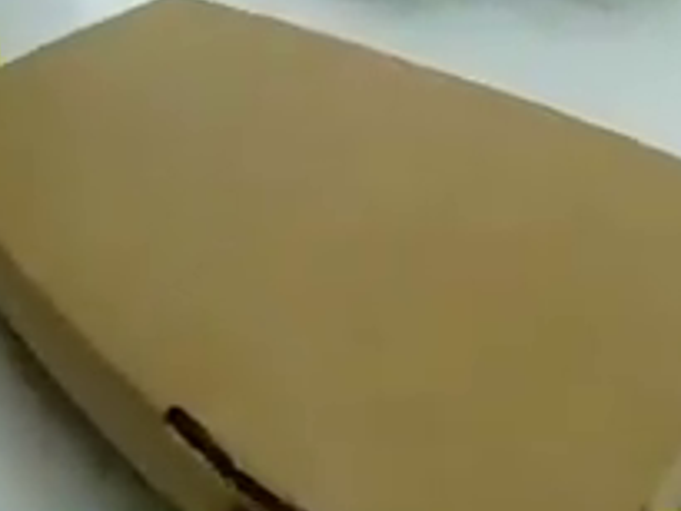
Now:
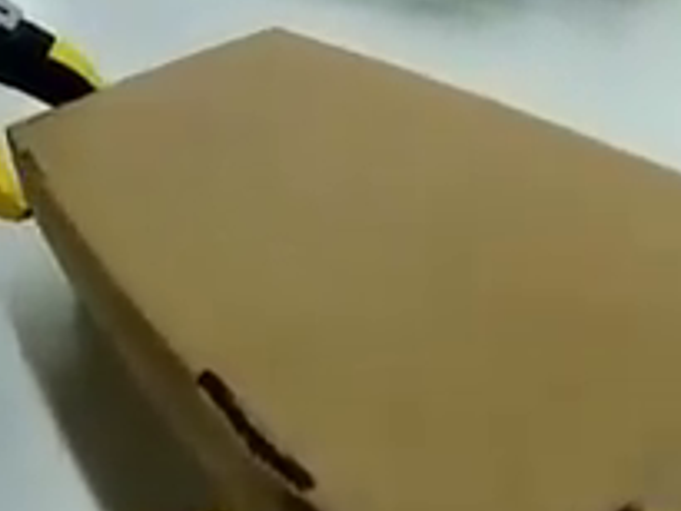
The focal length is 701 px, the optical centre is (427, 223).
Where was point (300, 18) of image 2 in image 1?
out of view
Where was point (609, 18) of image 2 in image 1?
[559, 20]
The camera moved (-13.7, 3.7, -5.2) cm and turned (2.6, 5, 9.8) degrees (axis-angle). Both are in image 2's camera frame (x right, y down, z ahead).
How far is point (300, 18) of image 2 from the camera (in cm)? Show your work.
In image 1: out of view, so can't triangulate
Depth by eye ≈ 68.5 cm
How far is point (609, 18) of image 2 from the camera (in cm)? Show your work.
In image 1: (559, 20)
Lens distortion: too large to triangulate
Depth by eye ≈ 61.9 cm
